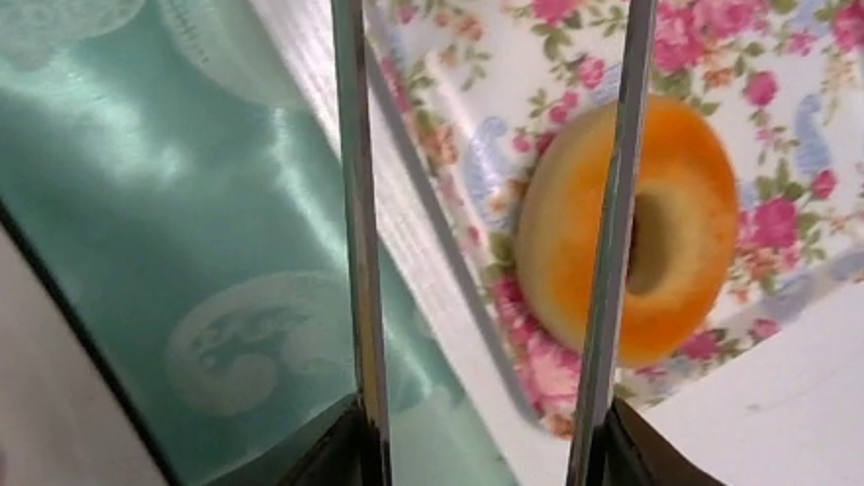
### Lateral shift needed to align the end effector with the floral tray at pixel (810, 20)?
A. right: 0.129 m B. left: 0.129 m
A.

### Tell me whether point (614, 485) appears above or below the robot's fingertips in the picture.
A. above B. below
B.

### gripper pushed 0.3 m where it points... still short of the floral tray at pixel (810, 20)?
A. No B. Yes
A.

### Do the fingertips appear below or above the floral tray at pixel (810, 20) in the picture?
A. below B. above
A.

